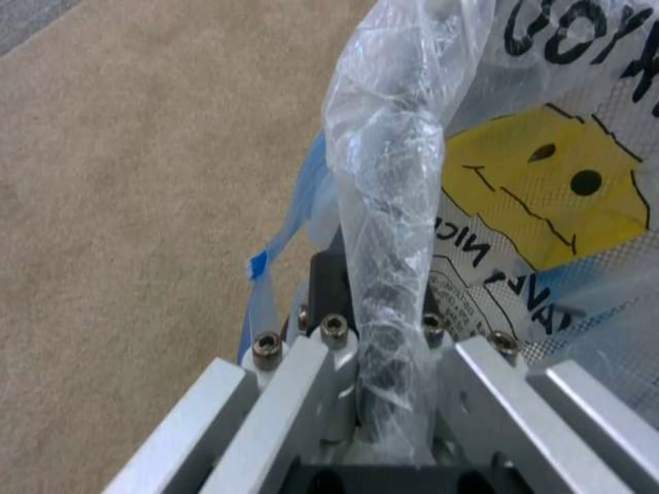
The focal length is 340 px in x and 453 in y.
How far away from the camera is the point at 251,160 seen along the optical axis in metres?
0.554

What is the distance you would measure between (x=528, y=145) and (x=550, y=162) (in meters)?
0.017

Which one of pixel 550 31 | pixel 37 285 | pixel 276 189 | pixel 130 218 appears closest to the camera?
pixel 550 31

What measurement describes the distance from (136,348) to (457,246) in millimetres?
369

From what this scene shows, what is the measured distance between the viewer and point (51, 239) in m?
0.433

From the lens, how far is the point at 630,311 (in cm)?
19.1

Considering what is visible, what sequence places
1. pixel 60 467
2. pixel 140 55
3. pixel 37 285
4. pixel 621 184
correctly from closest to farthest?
pixel 621 184, pixel 60 467, pixel 37 285, pixel 140 55

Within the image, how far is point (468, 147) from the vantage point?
19.2cm

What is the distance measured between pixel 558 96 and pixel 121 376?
446mm

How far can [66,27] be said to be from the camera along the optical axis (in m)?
0.614

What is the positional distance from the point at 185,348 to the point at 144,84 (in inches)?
15.42

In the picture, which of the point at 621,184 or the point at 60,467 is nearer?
the point at 621,184

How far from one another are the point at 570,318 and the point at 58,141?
660 millimetres

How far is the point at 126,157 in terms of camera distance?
51.2 centimetres

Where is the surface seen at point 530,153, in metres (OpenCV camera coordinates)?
(0.111, -0.040, 0.186)

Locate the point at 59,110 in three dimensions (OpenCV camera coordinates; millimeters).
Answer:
(-438, -167, 528)

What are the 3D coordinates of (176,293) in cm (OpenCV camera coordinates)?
(-20.2, 4.5, 43.3)

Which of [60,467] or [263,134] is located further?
[263,134]

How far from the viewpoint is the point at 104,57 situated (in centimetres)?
59.8

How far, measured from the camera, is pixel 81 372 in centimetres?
37.3

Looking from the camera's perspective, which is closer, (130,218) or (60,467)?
(60,467)

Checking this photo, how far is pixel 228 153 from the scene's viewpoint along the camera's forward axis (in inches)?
21.74

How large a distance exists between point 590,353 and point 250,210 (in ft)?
1.398
